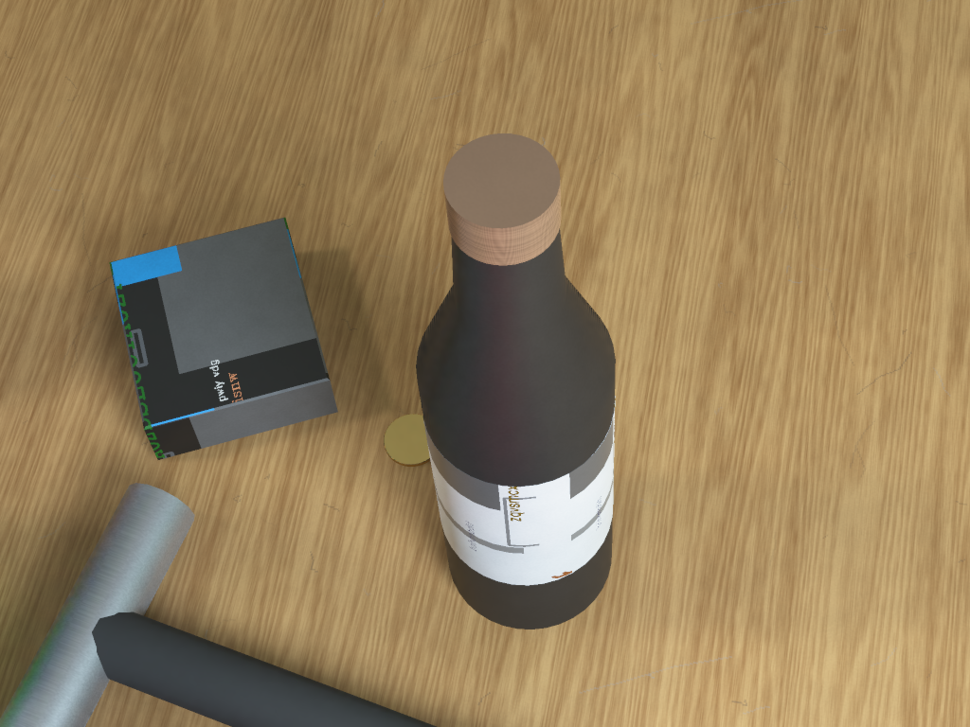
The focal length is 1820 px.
**Hey, which is nearer the camera, the box near <221, 339> or the bottle near <517, 397>?**
bottle

**Depth estimate for the coin near <407, 441>, please. Answer in mm.**
688

**What's the distance from my viewpoint to pixel <619, 385>? Answer in mm.**
698

**How far does pixel <310, 308> lie from the point of view of this shot? Answer in mm.**
693

**How far from the coin near <407, 441> is the box near <221, 339>? Answer in mm.**
80

**What's the z-distance of pixel <90, 335> from the camera? Answer in mm.**
722

**Could you work out the distance between the bottle near <517, 397> and pixel <310, 308>? Answer in mm.**
194

**In this image, is pixel <156, 419> over 290 mm away from the camera? (Y/N)**
Y.

